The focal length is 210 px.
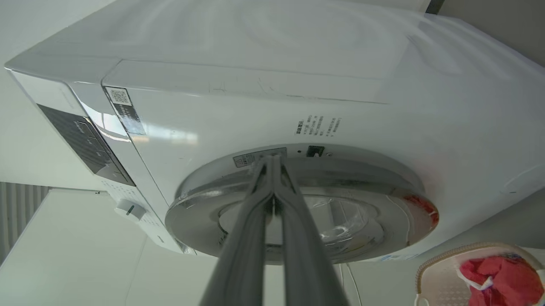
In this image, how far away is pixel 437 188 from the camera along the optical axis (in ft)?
1.109

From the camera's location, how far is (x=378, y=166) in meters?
0.272

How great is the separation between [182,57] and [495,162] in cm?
45.9

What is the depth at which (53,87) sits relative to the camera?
0.212 m

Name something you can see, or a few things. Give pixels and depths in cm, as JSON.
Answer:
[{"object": "dark control panel", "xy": [85, 136], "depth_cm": 26.5}, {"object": "QR-code sticker", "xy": [119, 97], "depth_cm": 21.4}]

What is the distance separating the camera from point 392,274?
80.5 centimetres

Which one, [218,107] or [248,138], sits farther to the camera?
[248,138]

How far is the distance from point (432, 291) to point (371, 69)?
0.567m

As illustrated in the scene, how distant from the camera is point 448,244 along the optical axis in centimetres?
52.3

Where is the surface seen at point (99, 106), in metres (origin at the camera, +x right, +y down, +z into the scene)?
(-0.185, -0.049, 0.224)

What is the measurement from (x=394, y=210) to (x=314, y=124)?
0.576ft

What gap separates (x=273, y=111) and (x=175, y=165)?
166 millimetres

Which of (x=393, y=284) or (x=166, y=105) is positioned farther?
(x=393, y=284)

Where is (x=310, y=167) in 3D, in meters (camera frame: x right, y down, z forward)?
(0.045, 0.019, 0.238)

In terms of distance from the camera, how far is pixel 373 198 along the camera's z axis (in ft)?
0.853

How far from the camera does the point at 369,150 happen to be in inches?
10.51

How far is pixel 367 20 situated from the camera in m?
0.498

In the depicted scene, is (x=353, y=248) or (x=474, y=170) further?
(x=353, y=248)
